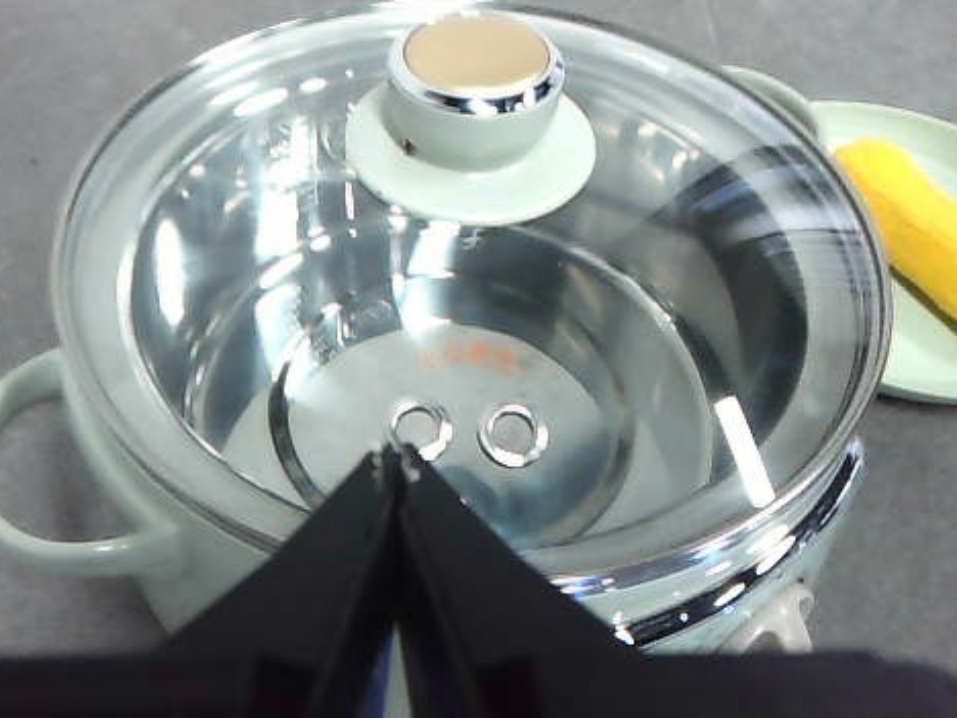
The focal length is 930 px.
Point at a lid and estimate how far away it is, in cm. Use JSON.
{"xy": [630, 342], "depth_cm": 33.2}
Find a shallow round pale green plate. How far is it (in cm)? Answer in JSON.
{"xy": [939, 363], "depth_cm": 41.7}
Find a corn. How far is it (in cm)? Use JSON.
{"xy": [943, 246], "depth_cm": 43.2}
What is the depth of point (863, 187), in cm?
46.2
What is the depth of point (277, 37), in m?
0.335
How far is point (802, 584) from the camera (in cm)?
22.9
